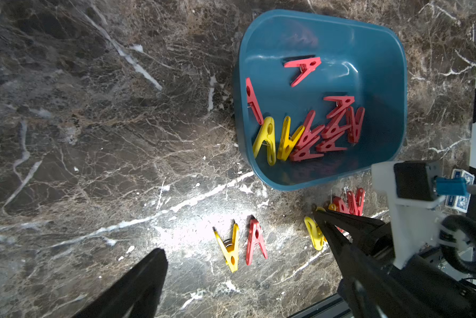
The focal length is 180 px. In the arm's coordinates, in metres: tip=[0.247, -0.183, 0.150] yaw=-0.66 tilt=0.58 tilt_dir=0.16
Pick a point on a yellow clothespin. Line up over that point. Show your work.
Yellow clothespin: pixel (313, 233)
Spot straight below the gripper: (206, 191)
Offset right in the picture ≈ 0.153 m
Offset up in the picture ≈ -0.071 m
Picture right, in the arm's axes = (cos(yaw), sin(yaw)) = (cos(-0.66), sin(-0.66)) = (0.790, -0.613)
Picture up, in the arm's axes = (-sin(yaw), cos(yaw)) = (0.613, 0.790)
Move = offset right × picture right + offset up × picture up = 0.153 × (0.790, -0.613) + (-0.071) × (0.613, 0.790) = (0.077, -0.150) m
Goal = tip + move = (0.247, -0.183) + (0.077, -0.150) = (0.324, -0.333) m
Distance to move = √(0.077² + (-0.150)²) = 0.169 m
Already lined up (within 0.02 m)? 0.169 ≥ 0.02, so no
